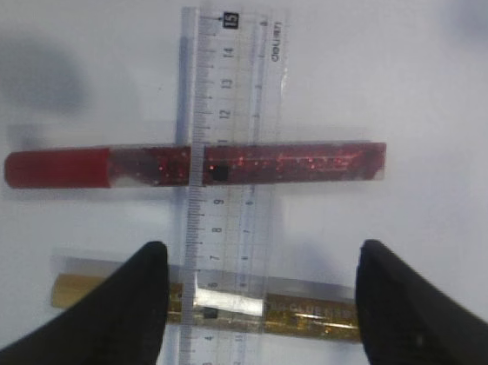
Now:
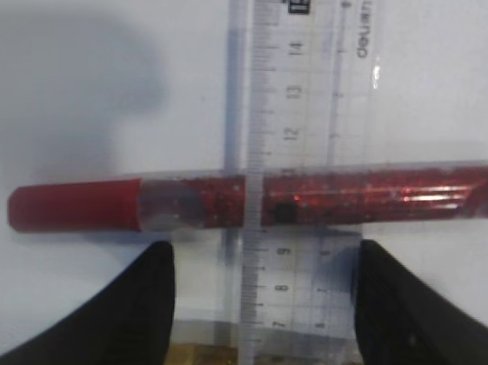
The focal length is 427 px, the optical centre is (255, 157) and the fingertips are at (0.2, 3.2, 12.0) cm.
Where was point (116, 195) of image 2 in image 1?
[91, 158]
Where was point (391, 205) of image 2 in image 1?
[296, 169]
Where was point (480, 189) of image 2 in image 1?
[359, 159]
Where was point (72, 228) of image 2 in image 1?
[54, 185]
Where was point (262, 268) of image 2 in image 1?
[202, 215]
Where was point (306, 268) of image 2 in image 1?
[235, 214]
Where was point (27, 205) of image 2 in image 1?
[18, 167]
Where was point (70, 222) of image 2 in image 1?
[54, 178]
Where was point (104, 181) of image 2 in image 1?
[80, 149]
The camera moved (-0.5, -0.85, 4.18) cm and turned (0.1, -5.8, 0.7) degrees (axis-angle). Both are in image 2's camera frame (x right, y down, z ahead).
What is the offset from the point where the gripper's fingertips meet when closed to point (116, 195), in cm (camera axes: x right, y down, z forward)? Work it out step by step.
Same point in image 1: (91, 158)
Lens distortion: small
Without the rotation = (91, 158) rotated by (-0.1, 5.8, -0.7) degrees = (139, 160)
Disparity in y = 160 − 195 = -35 px
Pixels from centre = 160 − 157 = 3 px
Depth = (focal length × move down − pixels from centre × move ahead) / disparity = (427 × (-0.85) − 3 × 4.18) / (-35) = (-362.95 − 12.54) / (-35) = -375.49 / (-35) = 10.7 cm
Right of the camera = (x − centre x) × depth / focal length = (116 − 255) × 10.7 / 427 = -3.5 cm
Down from the camera = (y − centre y) × depth / focal length = (195 − 157) × 10.7 / 427 = 1.0 cm
From the fingertips = (right, down, depth) − fingertips = (-3.5, 1.0, 10.7) − (0.2, 3.2, 12.0) = (-3.7, -2.2, -1.3) cm
If I closed now, would that point be between the fingertips? no
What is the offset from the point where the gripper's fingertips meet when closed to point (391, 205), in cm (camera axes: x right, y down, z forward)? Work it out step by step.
Same point in image 1: (296, 169)
Lens distortion: small
Without the rotation = (296, 169) rotated by (-0.1, 5.8, -0.7) degrees = (340, 169)
Disparity in x = 340 − 391 = -51 px
Pixels from centre = 340 − 255 = 85 px
Depth = (focal length × move right − pixels from centre × move ahead) / disparity = (427 × (-0.5) − 85 × 4.18) / (-51) = (-213.5 − 355.3) / (-51) = -568.8 / (-51) = 11.2 cm
Right of the camera = (x − centre x) × depth / focal length = (391 − 255) × 11.2 / 427 = 3.6 cm
Down from the camera = (y − centre y) × depth / focal length = (205 − 157) × 11.2 / 427 = 1.3 cm
From the fingertips = (right, down, depth) − fingertips = (3.6, 1.3, 11.2) − (0.2, 3.2, 12.0) = (3.4, -1.9, -0.8) cm
If I closed now, would that point be between the fingertips? no
